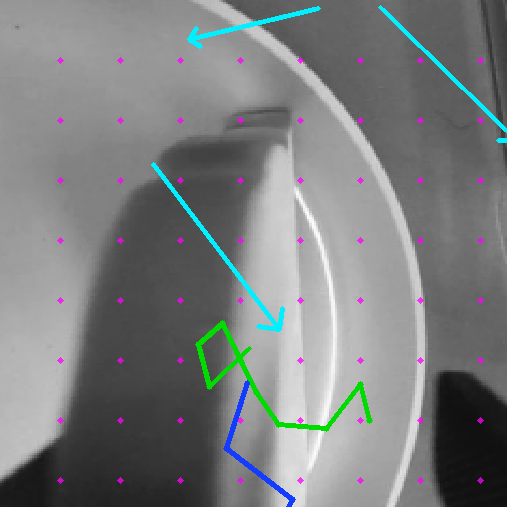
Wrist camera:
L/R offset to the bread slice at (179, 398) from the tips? 0.011 m to the left
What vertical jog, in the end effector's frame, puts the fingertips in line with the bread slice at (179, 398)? 0.036 m up
